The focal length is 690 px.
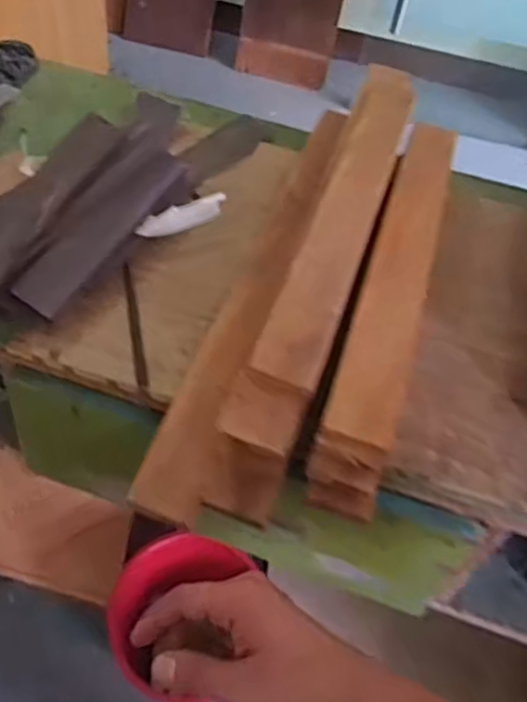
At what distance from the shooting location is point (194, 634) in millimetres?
494

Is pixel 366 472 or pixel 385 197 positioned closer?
pixel 366 472

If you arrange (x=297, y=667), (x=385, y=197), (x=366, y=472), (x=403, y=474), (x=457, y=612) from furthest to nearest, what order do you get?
(x=457, y=612), (x=385, y=197), (x=403, y=474), (x=366, y=472), (x=297, y=667)

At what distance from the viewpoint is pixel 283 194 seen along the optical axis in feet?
2.574

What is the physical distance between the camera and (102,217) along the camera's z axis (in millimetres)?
689

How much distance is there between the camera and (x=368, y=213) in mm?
690

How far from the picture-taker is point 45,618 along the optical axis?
4.806 feet

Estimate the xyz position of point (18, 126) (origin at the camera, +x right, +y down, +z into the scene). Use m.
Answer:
(-0.313, -0.289, 0.829)

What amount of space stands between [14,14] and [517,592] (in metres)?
1.586

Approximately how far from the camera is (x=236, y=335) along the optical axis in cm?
65.5

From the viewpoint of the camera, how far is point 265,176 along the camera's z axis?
2.605ft

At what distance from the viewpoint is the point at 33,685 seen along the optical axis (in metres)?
1.429

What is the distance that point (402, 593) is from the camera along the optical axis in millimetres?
764

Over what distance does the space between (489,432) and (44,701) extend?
1132 millimetres

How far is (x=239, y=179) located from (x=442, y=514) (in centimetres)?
41.5

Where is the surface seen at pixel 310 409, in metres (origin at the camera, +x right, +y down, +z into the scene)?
(0.037, 0.040, 0.567)

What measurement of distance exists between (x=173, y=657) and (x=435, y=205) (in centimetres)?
49.0

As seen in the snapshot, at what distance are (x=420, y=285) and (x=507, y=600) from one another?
386 millimetres

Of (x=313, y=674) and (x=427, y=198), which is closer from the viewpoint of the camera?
(x=313, y=674)

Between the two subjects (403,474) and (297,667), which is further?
(403,474)

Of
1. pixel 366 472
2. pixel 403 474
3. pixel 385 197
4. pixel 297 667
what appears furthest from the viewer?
pixel 385 197

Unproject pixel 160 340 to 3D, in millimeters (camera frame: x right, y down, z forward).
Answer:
(-100, -16, 664)

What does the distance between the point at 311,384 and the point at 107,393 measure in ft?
0.643
